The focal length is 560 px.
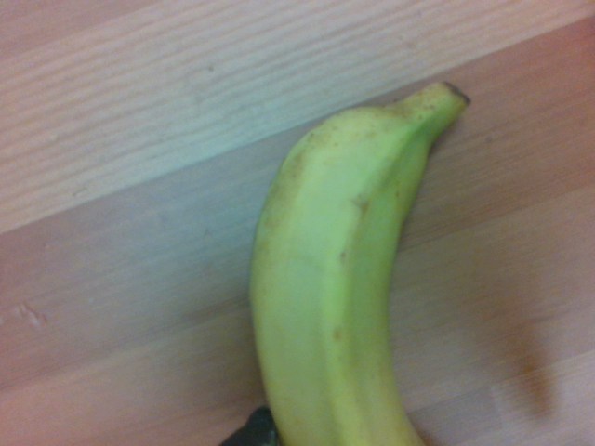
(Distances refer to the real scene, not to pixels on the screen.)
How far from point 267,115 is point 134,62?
0.034 meters

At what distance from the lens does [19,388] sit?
13.7 cm

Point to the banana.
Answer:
[339, 279]

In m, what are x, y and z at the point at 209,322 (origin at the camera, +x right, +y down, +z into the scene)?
(-0.021, 0.024, 0.137)

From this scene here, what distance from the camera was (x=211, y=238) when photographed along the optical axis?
136 mm

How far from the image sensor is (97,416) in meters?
0.138

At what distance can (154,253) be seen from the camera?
0.447 feet

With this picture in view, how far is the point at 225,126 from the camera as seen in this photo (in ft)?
0.440

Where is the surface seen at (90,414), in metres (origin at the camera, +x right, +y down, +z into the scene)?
(-0.050, 0.046, 0.138)

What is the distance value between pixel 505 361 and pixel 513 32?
0.077 metres

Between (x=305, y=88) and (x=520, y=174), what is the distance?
5.3 centimetres

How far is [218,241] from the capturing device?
136mm

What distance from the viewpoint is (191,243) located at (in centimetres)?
13.6

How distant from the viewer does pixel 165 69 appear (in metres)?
0.134

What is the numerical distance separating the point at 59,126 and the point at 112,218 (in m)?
0.025
